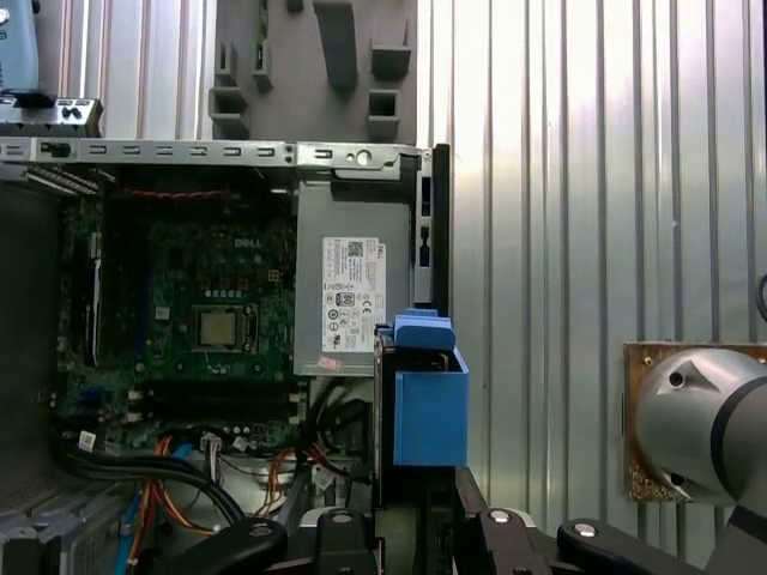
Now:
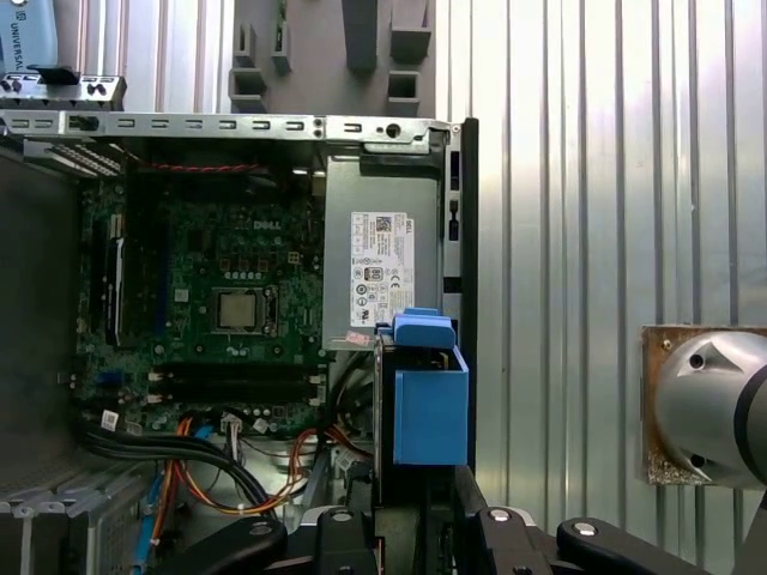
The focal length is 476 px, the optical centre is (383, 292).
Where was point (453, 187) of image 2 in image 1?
[424, 213]
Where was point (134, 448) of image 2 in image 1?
[112, 469]
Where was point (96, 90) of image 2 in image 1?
[71, 114]
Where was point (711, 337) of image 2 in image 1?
[691, 354]
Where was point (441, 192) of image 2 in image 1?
[412, 218]
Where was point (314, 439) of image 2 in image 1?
[294, 457]
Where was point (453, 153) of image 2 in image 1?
[424, 179]
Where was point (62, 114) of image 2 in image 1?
[34, 141]
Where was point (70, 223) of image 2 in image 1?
[50, 241]
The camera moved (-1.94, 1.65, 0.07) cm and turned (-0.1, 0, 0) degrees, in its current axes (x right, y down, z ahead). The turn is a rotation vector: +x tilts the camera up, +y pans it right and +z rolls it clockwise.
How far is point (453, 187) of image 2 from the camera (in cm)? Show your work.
In image 1: (424, 213)
Lens distortion: small
With the camera's turn undone = (424, 213) rotated by (0.1, 0, 0) degrees = (424, 212)
Parallax in x = 424 - 453 = -29 px
Pixels from centre = 424 - 383 = 41 px
Depth = (focal length × move right - pixels from centre × move ahead) / parallax = (476 × (-1.94) - 41 × 0.07) / (-29) = (-923.44 - 2.87) / (-29) = -926.31 / (-29) = 31.9 cm
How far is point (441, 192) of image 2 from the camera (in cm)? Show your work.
In image 1: (412, 218)
Lens distortion: small
With the camera's turn undone = (412, 218) rotated by (0.1, 0, 0) degrees = (412, 217)
Parallax in x = 412 - 441 = -29 px
Pixels from centre = 412 - 383 = 29 px
Depth = (focal length × move right - pixels from centre × move ahead) / parallax = (476 × (-1.94) - 29 × 0.07) / (-29) = (-923.44 - 2.03) / (-29) = -925.47 / (-29) = 31.9 cm
